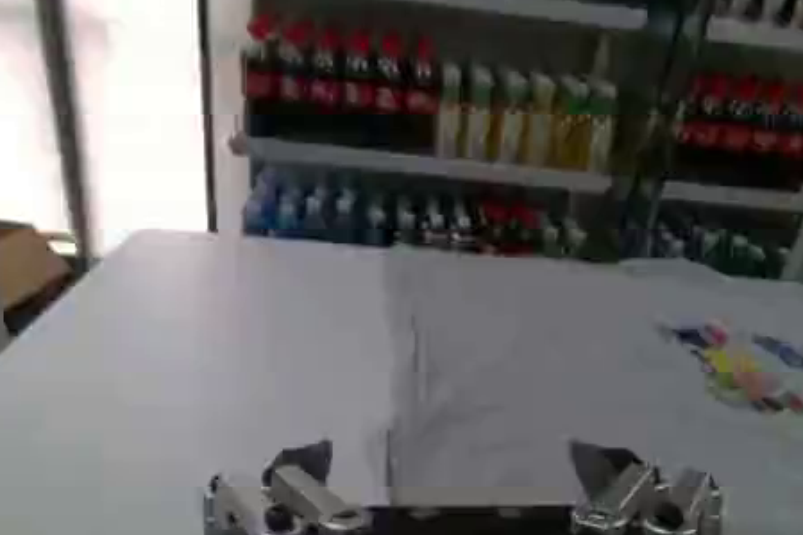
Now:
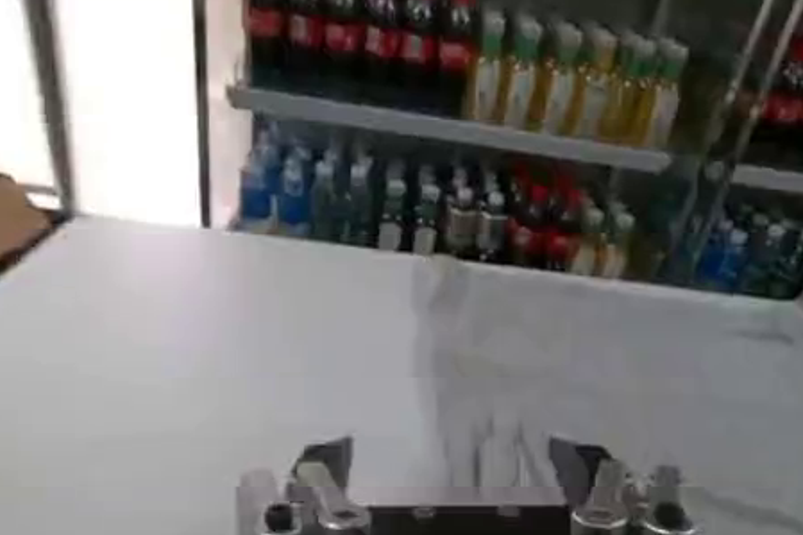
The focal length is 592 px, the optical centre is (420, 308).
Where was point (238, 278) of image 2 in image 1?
[252, 265]
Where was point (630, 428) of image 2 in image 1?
[514, 341]
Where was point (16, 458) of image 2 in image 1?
[129, 356]
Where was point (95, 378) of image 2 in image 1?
[167, 318]
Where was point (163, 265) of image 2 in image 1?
[200, 258]
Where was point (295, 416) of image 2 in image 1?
[294, 335]
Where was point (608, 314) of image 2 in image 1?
[516, 281]
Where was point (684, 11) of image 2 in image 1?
[618, 56]
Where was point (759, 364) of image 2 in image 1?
[619, 308]
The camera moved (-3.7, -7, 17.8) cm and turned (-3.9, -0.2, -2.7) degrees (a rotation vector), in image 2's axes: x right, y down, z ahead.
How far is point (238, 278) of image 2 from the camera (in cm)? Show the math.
Match in image 1: (252, 265)
Lens distortion: small
Corrected for the turn = (252, 265) rotated by (3.9, 0.2, 2.7) degrees = (256, 216)
Shift in y = 216 - 278 = -62 px
Pixels from centre = 216 - 308 = -92 px
Depth = (focal length · move down - pixels from centre · move ahead) / shift = (592 · (-7) - (-92) · 17.8) / (-62) = (-4144 - (-1637.6)) / (-62) = -2506.4 / (-62) = 40.4 cm
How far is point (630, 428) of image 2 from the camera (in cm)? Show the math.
Match in image 1: (514, 341)
Lens distortion: small
Corrected for the turn = (514, 341) rotated by (3.9, 0.2, 2.7) degrees = (515, 305)
Shift in y = 305 - 428 = -123 px
Pixels from centre = 305 - 308 = -3 px
Depth = (focal length · move down - pixels from centre · move ahead) / shift = (592 · (-7) - (-3) · 17.8) / (-123) = (-4144 - (-53.4)) / (-123) = -4090.6 / (-123) = 33.3 cm
